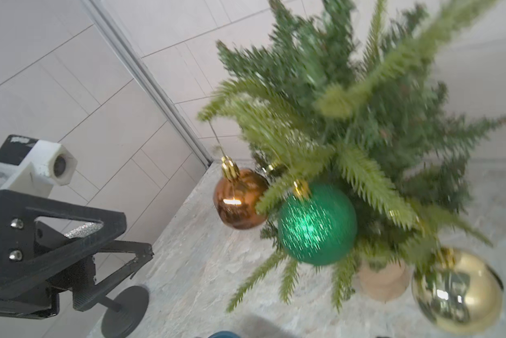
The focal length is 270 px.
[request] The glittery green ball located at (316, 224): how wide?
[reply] Roughly 5.7 centimetres
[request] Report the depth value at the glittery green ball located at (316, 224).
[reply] Roughly 18.2 centimetres
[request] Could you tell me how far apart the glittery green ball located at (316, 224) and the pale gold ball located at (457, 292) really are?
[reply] Roughly 10.8 centimetres
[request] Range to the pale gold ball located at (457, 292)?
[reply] Roughly 18.8 centimetres
